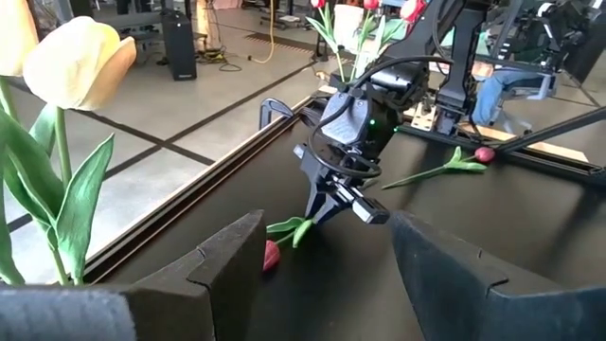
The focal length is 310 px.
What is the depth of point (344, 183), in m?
0.431
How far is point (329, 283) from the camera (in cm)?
41.2
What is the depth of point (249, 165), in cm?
61.5
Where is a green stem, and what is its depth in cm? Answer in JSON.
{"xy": [60, 124], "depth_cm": 16.2}
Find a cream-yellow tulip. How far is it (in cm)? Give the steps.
Pixel: (77, 65)
Edges: (53, 104), (101, 24)
Apparent span = √((101 - 53)² + (104 - 24)²) = 93 px
Physical span ≈ 4.7 cm
Depth = focal length × physical span / apparent span = 310 × 4.7 / 93 = 15.7 cm
